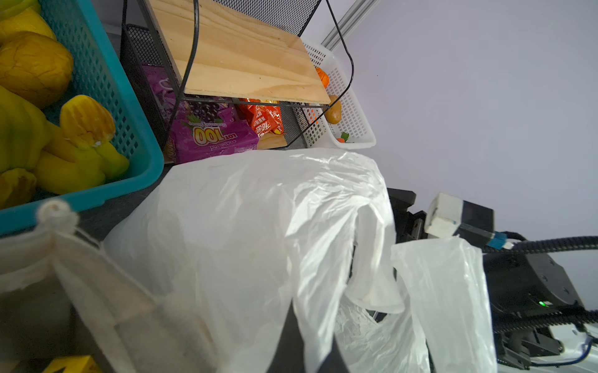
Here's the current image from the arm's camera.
[request] Estimate how far from the lens the spot at pixel x=81, y=80 is.
A. 12.6 centimetres B. 5.8 centimetres C. 27.4 centimetres
[reply] C
[request] How far from the camera would you say the spot at pixel x=295, y=23 is?
A. 19.5 centimetres B. 41.8 centimetres C. 9.1 centimetres D. 4.2 centimetres
[reply] B
[request] The spot at pixel x=475, y=95 is how far from the camera?
A. 110.0 centimetres B. 27.0 centimetres C. 54.6 centimetres
[reply] C
[request] need distance the spot at pixel x=295, y=23 to the spot at pixel x=475, y=95
A. 48.7 centimetres B. 91.7 centimetres
[reply] A
[request] How distant is the spot at pixel x=128, y=132 from the spot at pixel x=98, y=204?
A. 0.9 centimetres B. 4.1 centimetres C. 1.9 centimetres D. 9.1 centimetres
[reply] D
[request] Measure how far the spot at pixel x=423, y=128 and the spot at pixel x=449, y=45 are from each other.
A. 10.9 centimetres B. 20.5 centimetres C. 5.8 centimetres D. 38.5 centimetres
[reply] B
[request] Would the spot at pixel x=423, y=128 be farther from the viewpoint than the spot at pixel x=128, y=132?
A. Yes B. No
[reply] A
[request] Compare the spot at pixel x=449, y=45 with the spot at pixel x=98, y=204: which one is closer to the camera?
A. the spot at pixel x=98, y=204 B. the spot at pixel x=449, y=45
[reply] A
